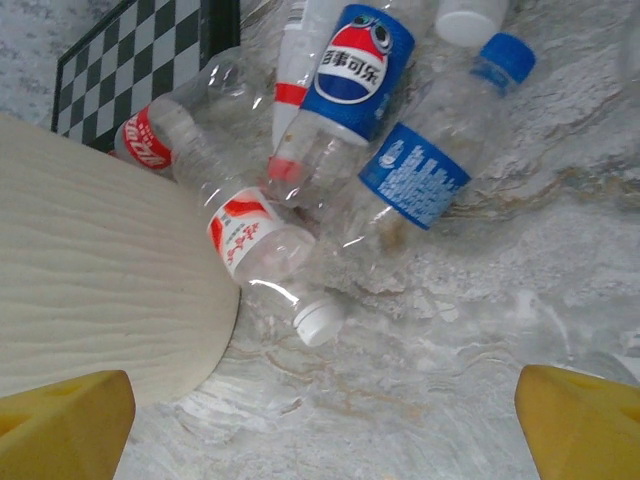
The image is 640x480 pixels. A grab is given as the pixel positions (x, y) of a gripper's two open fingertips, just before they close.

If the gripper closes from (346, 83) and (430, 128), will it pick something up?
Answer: No

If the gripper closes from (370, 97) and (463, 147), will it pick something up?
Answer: No

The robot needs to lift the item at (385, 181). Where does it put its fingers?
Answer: [[392, 122], [494, 180]]

